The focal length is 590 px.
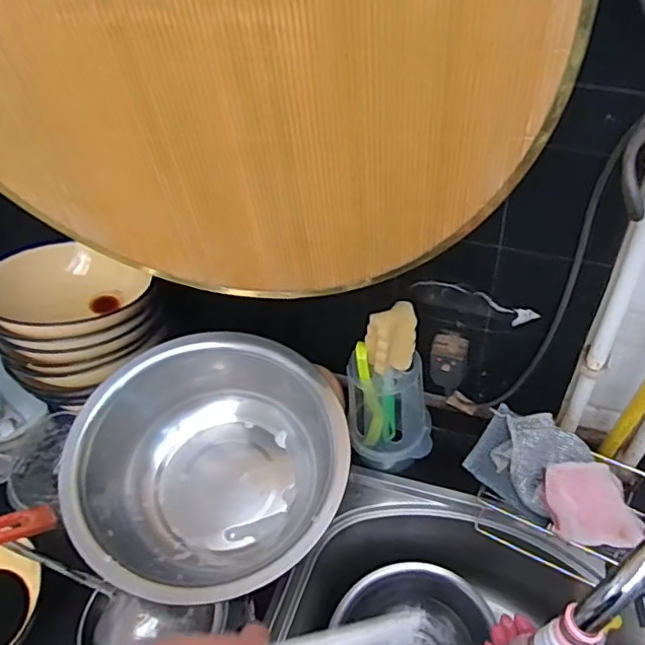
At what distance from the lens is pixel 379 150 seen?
1.434 ft

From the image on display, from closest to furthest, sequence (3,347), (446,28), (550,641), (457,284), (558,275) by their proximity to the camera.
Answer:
(446,28) < (550,641) < (558,275) < (457,284) < (3,347)

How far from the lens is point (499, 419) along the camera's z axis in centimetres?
60.7

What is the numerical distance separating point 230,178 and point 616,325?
0.383 metres

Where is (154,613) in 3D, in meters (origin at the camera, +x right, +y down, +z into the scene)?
(-0.176, 0.308, 0.615)

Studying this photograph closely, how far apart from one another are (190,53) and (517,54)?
0.204 meters

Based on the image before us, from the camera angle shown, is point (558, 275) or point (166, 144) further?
point (558, 275)

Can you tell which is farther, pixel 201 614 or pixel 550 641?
pixel 201 614

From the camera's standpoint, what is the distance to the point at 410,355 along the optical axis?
668mm

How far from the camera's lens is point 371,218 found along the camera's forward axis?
0.485m

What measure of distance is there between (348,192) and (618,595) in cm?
35.3

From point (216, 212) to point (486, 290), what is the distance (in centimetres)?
29.8

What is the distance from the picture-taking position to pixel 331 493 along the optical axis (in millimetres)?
574

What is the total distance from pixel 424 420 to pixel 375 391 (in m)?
0.121

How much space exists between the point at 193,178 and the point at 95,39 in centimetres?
10.6

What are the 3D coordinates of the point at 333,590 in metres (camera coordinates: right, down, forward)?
(0.015, 0.371, 0.781)

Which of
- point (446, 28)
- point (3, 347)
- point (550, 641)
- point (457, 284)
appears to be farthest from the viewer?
point (3, 347)

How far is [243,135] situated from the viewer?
1.451 feet

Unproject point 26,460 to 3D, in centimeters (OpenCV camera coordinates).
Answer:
(-35.7, 17.3, 75.0)

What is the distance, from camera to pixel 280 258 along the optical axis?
1.743ft

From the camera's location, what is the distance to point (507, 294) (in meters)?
0.626

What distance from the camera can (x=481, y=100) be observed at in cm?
40.0

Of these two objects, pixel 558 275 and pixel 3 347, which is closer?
pixel 558 275
